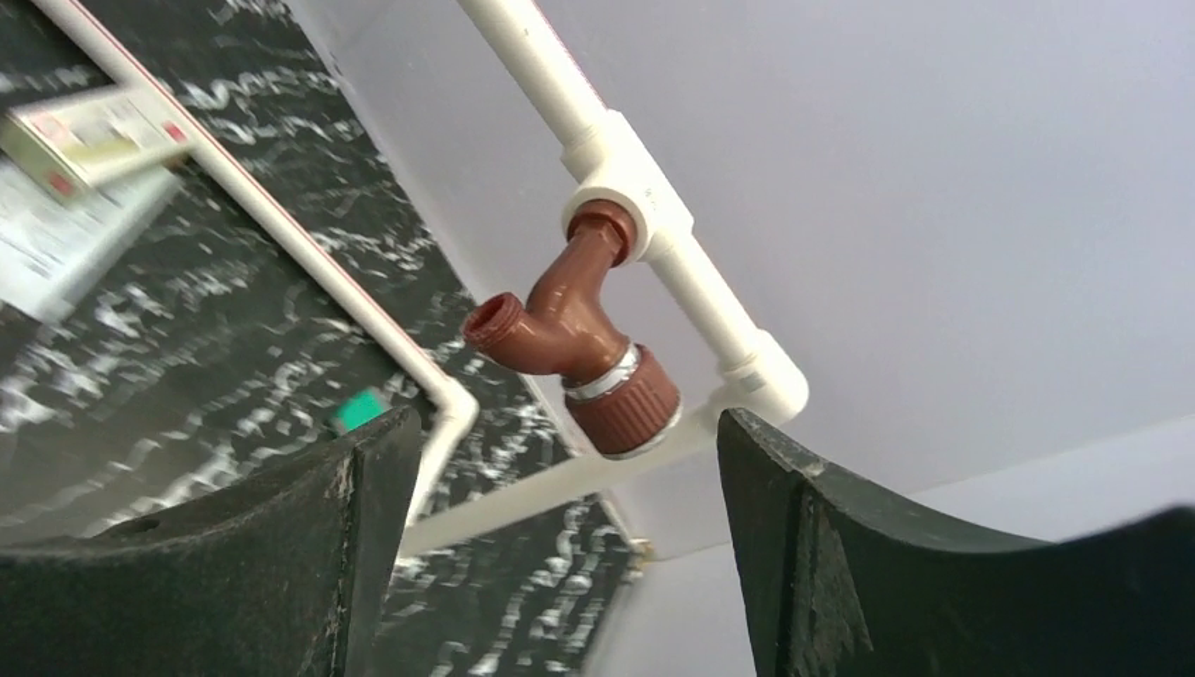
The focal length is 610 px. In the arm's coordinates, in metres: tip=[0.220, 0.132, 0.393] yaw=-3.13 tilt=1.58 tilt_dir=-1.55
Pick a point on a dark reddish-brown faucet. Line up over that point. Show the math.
Dark reddish-brown faucet: pixel (554, 337)
Where the gripper would land: (22, 672)
Gap right in the image: about 0.010 m
Gap up in the image: about 0.042 m
Image right, in the arm's axes = (cos(yaw), sin(yaw)) = (cos(-3.13), sin(-3.13)) = (-1.000, -0.012)
Image up, in the arm's axes = (-sin(yaw), cos(yaw)) = (0.012, -1.000)
Move = gap right * image right + gap up * image up = 0.010 * (-1.000, -0.012) + 0.042 * (0.012, -1.000) = (-0.009, -0.042) m
Goal = tip + move = (0.220, 0.132) + (-0.009, -0.042) = (0.211, 0.090) m
Distance to move = sqrt((-0.009)^2 + (-0.042)^2) = 0.043 m
Lined up to begin with (within 0.02 m)? 0.043 >= 0.02, so no
